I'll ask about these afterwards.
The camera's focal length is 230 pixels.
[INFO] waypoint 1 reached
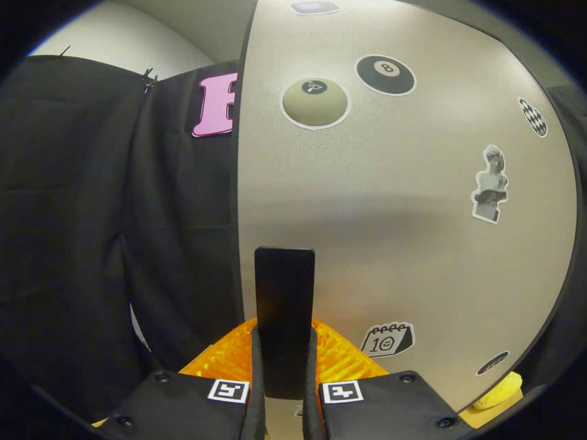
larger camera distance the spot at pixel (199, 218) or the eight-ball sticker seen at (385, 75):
The spot at pixel (199, 218).
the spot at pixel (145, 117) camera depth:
74.6 cm.
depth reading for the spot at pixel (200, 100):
76.7 cm.
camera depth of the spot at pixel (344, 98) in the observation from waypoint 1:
12.7 cm.
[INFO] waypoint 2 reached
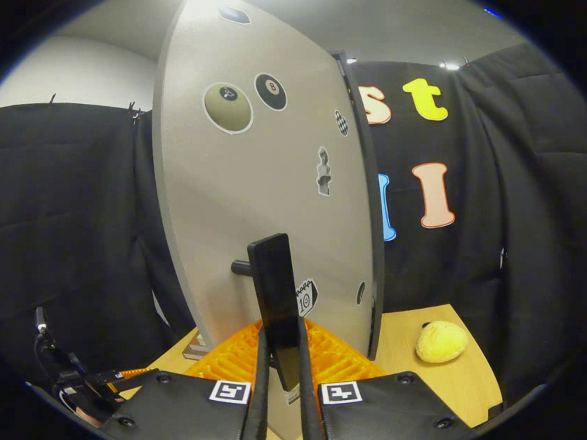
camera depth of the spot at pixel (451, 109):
76.8 cm.
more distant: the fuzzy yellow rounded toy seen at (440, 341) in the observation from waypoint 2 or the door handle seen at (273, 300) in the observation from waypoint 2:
The fuzzy yellow rounded toy.
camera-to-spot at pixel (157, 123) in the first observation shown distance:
75.1 cm.
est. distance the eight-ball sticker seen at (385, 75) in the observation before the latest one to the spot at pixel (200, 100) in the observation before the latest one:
91.7 cm.
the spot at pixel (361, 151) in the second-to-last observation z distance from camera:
12.8 cm.
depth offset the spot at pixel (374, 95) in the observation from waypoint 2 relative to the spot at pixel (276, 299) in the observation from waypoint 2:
72.6 cm.
